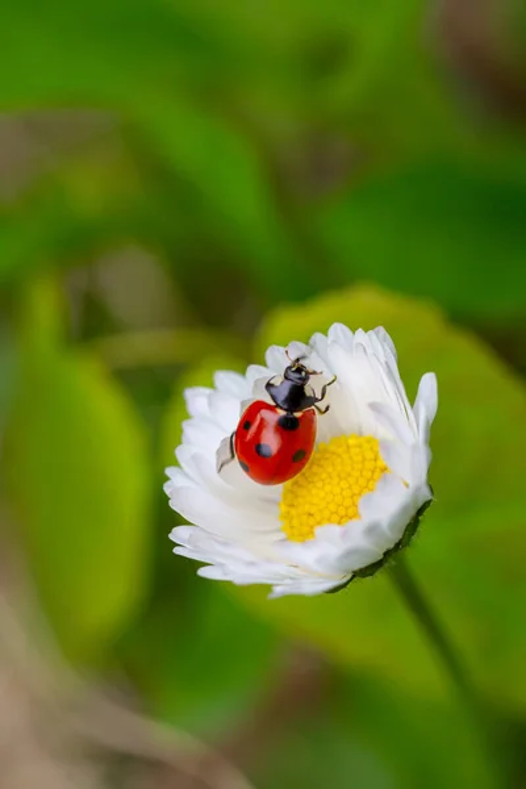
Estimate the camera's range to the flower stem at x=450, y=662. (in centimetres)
~9.0 cm.
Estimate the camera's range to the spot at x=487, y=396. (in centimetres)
~9.8 cm.
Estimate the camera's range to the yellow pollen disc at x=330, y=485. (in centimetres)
~8.3 cm.
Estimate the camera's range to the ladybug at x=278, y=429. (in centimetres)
~8.1 cm.
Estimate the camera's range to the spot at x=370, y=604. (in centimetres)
~10.4 cm.
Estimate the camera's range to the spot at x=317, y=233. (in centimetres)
~12.7 cm.
